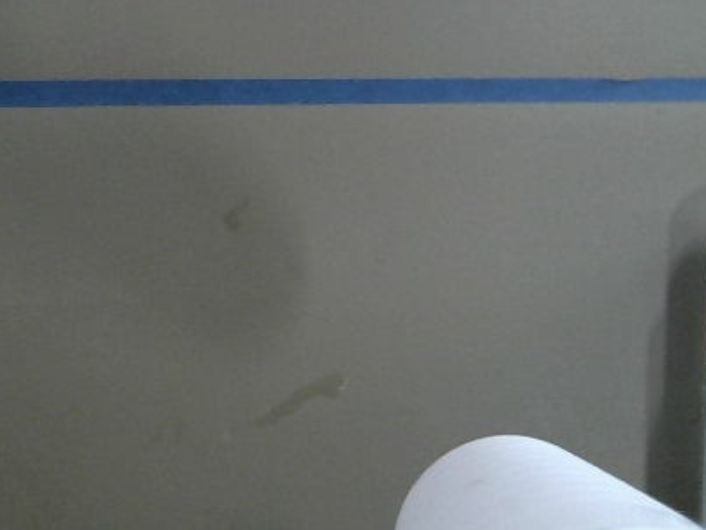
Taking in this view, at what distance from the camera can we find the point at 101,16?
0.312m

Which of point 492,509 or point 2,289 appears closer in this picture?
point 492,509

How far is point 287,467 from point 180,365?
0.061m

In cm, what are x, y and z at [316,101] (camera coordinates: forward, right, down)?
(32.5, -1.5, -6.5)

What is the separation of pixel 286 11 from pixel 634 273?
0.181 meters

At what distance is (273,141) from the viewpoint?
0.324 meters

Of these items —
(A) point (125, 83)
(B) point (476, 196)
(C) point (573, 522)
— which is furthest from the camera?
(B) point (476, 196)

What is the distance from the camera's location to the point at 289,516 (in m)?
0.337

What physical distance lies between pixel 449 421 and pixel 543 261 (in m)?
0.077

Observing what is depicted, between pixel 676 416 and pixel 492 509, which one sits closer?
pixel 492 509

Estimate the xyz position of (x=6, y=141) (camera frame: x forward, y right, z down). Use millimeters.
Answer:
(311, -132, -47)

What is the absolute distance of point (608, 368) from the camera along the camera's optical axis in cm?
35.0

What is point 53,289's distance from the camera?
31.8cm

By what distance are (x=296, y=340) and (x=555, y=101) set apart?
0.145 m

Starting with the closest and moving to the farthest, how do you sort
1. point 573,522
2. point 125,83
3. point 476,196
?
point 573,522 < point 125,83 < point 476,196

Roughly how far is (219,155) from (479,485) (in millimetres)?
174

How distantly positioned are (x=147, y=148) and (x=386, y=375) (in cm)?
13.2

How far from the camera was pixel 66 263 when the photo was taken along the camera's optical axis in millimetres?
317

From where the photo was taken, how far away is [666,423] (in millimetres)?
355

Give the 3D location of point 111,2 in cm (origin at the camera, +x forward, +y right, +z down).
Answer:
(31.2, -9.2, -10.0)

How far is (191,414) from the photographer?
0.328 metres

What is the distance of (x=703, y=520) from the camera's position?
13.44 inches

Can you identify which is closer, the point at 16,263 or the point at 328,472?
the point at 16,263
